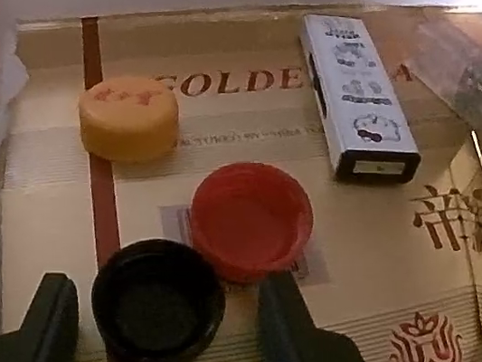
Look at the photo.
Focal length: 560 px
[request] what depth is the black cap at (155, 297) at
Use meters.
[reply] About 0.128 meters
[request] What gripper opening do I need for the red cap at (250, 220) (meters)?
[reply] About 0.030 meters
[request] Set the gripper width for the black cap at (155, 297): how wide is it (meters)?
[reply] About 0.030 meters
[request] Checking: how far is the red cap at (250, 220) from my camera right now (meters)?
[reply] About 0.138 meters
